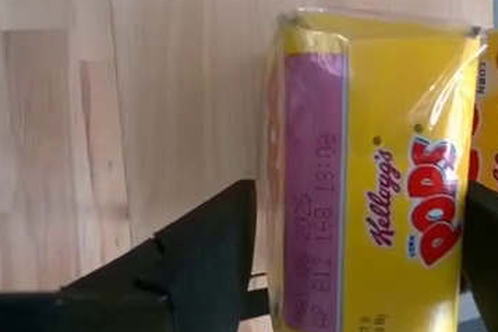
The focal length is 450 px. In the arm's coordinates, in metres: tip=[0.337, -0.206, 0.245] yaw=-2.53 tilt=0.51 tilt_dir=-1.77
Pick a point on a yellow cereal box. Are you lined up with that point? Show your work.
Yellow cereal box: at (373, 76)
Where the gripper would land: (358, 195)
Offset right in the picture: about -0.008 m (measured in the arm's xy plane; from this camera angle, the point appears right of the landing spot)
Offset up in the picture: about 0.027 m
Picture right, in the arm's axes = (cos(yaw), sin(yaw)) = (cos(-2.53), sin(-2.53)) = (-0.819, -0.574)
Picture up, in the arm's axes = (-sin(yaw), cos(yaw)) = (0.574, -0.819)
Move = offset right * picture right + offset up * picture up = -0.008 * (-0.819, -0.574) + 0.027 * (0.574, -0.819) = (0.022, -0.018) m
Target = tip + move = (0.337, -0.206) + (0.022, -0.018) = (0.359, -0.224) m
Distance to move = sqrt(0.022^2 + (-0.018)^2) = 0.028 m
Lined up (within 0.02 m)? 0.028 >= 0.02, so no
